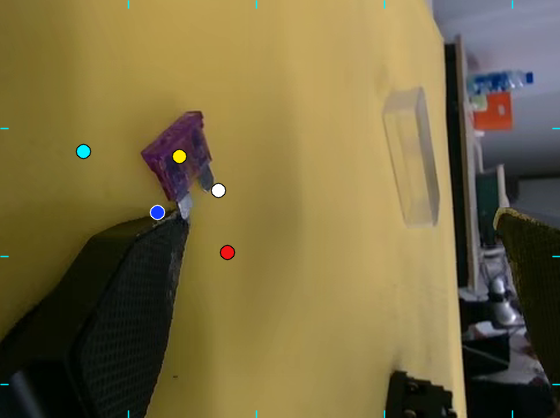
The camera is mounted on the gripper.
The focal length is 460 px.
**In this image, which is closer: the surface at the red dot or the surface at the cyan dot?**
surface at the cyan dot

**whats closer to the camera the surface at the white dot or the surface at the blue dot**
surface at the blue dot

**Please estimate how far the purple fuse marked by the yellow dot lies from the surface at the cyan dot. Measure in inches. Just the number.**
0.8

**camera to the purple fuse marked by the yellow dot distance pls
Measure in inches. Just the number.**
3.8

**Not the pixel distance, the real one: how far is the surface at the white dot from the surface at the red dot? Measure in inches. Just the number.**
0.6

